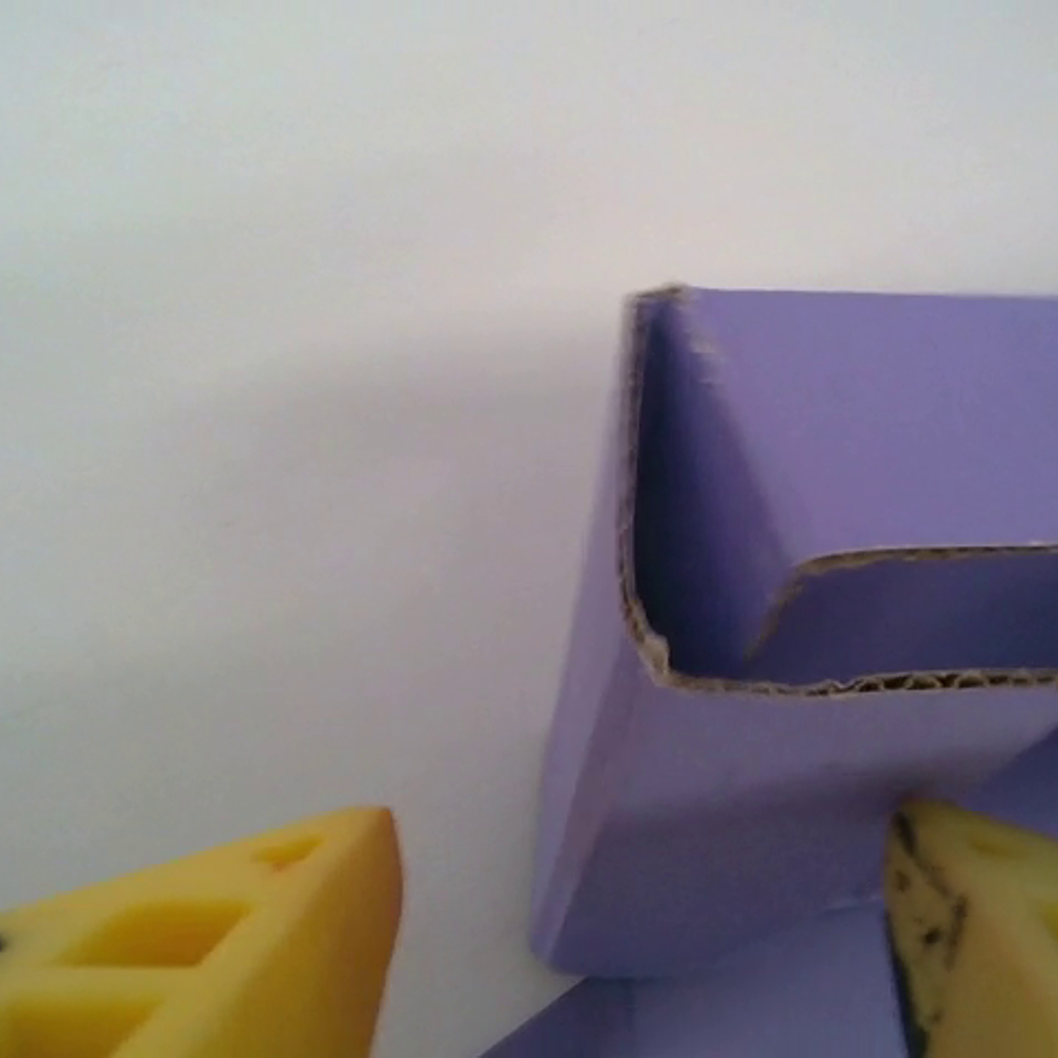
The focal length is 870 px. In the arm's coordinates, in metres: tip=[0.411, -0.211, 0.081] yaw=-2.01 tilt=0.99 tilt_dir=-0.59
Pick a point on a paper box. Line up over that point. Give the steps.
Paper box: at (893, 519)
Going straight down, the gripper lands at: (647, 849)
Error right in the picture: about 0.011 m
Error up in the picture: about 0.019 m
Picture right, in the arm's axes = (cos(yaw), sin(yaw)) = (cos(-2.01), sin(-2.01)) = (-0.425, -0.905)
Picture up, in the arm's axes = (-sin(yaw), cos(yaw)) = (0.905, -0.425)
Move = error right * picture right + error up * picture up = 0.011 * (-0.425, -0.905) + 0.019 * (0.905, -0.425) = (0.013, -0.018) m
New position = tip + move = (0.411, -0.211) + (0.013, -0.018) = (0.424, -0.229) m
Distance to move = sqrt(0.013^2 + (-0.018)^2) = 0.022 m
Lined up before moving (within 0.02 m)? 0.022 >= 0.02, so no
